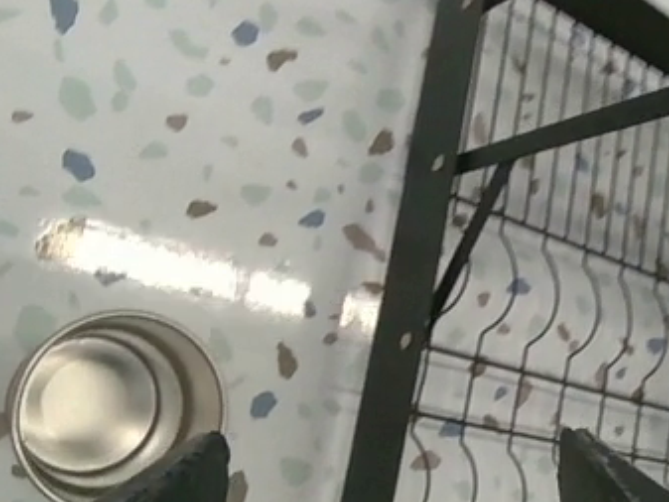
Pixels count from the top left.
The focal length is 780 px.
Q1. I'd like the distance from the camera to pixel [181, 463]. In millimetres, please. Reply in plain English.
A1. Along the camera's viewing axis, pixel [181, 463] is 124 mm out.

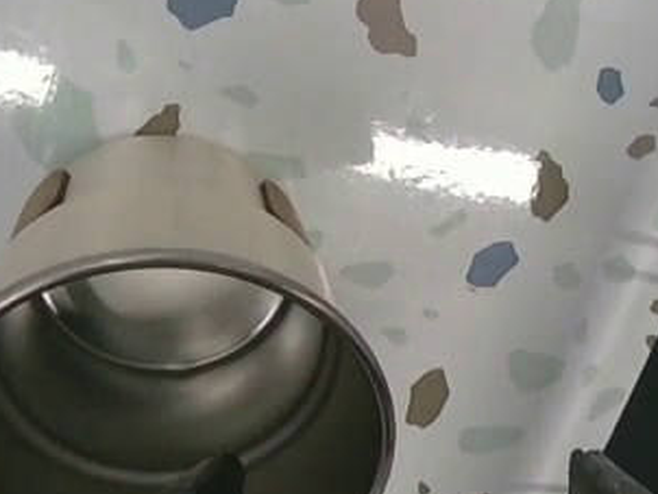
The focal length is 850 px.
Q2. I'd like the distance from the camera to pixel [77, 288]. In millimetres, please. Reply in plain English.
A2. Along the camera's viewing axis, pixel [77, 288] is 217 mm out.

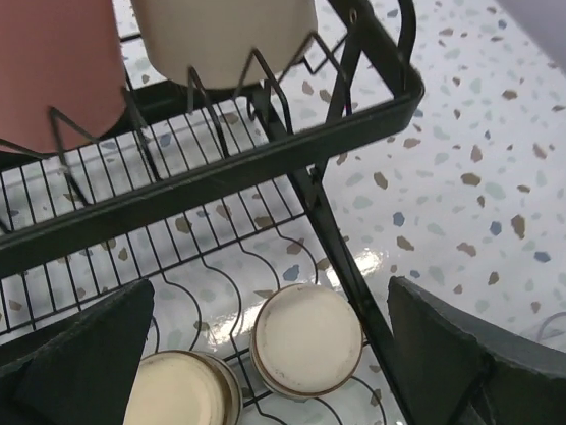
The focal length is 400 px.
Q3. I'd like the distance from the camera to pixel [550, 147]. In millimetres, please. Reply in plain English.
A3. Along the camera's viewing axis, pixel [550, 147] is 437 mm out.

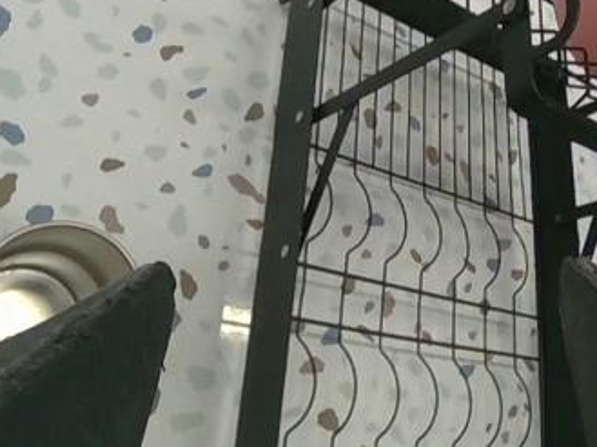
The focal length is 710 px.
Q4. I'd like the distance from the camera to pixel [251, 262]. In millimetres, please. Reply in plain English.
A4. Along the camera's viewing axis, pixel [251, 262] is 504 mm out.

